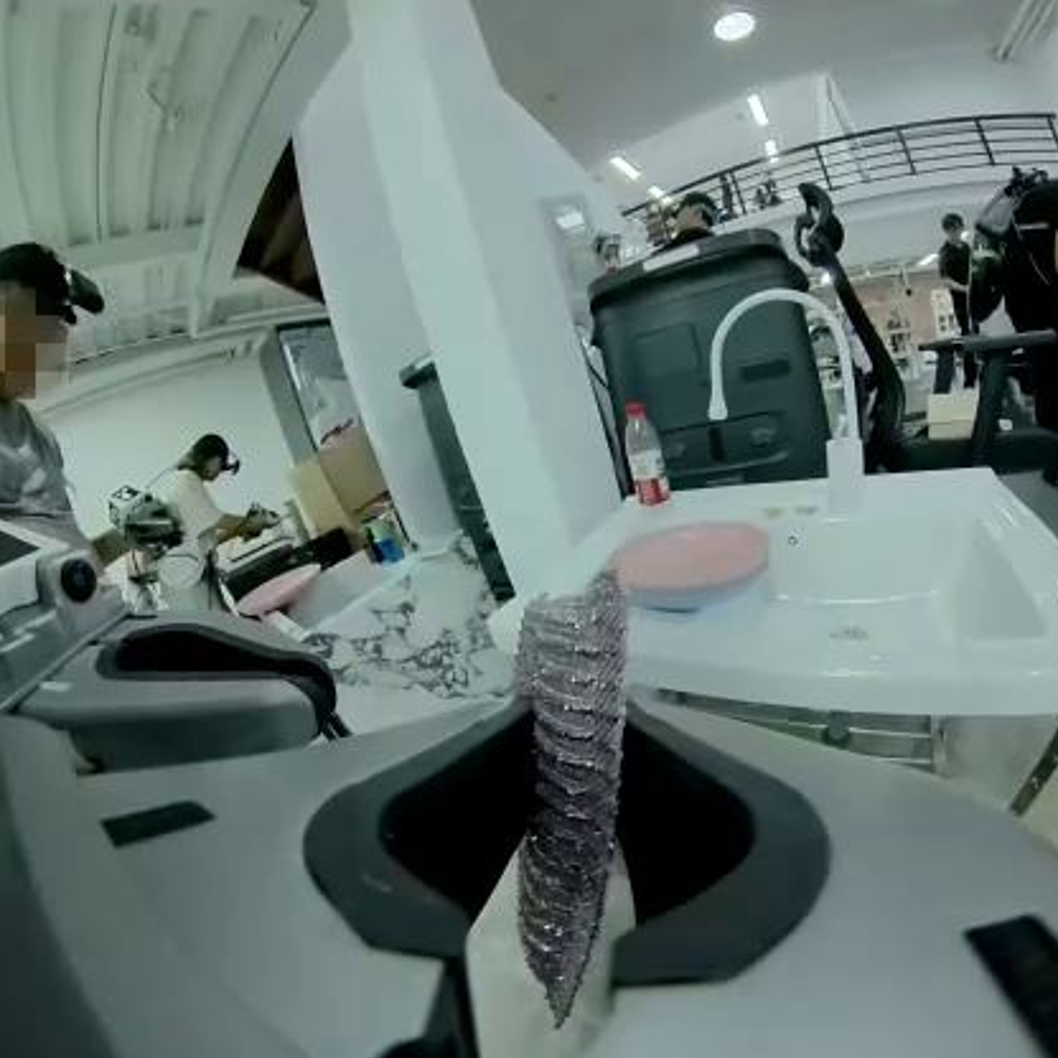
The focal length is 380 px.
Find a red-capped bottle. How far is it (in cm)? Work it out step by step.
Position in the image: (644, 456)
Endpoints: (632, 402), (655, 504)
Size in pixels = sqrt((655 - 632)^2 + (504 - 402)^2) = 105 px
Actual size: about 20.0 cm
Depth = focal length * actual size / size in pixels = 380 * 20.0 / 105 = 72.4 cm
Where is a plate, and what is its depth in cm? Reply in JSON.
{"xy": [693, 560], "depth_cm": 61.2}
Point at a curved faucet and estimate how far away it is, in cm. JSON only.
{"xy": [848, 459], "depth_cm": 52.5}
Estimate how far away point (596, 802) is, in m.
0.080
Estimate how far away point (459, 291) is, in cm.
65.8
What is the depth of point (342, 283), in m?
1.315
